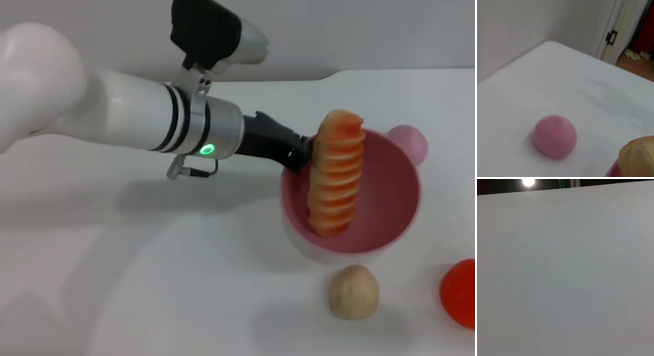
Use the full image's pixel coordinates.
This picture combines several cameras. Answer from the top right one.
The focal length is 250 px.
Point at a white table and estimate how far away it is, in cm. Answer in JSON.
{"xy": [484, 135], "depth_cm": 38.8}
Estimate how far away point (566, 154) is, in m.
0.366
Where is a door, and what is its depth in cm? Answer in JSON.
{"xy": [626, 24], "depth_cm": 202.3}
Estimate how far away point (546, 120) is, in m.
0.374
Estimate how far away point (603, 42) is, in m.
1.357
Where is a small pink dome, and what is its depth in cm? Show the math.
Pixel: (555, 135)
Endpoints: (536, 124), (573, 149)
Span in the image = sqrt((573 - 536)**2 + (149 - 124)**2) = 45 px
Physical span ~ 6.5 cm
Distance from the camera = focal length * physical span / span in the image = 250 * 6.5 / 45 = 36.1 cm
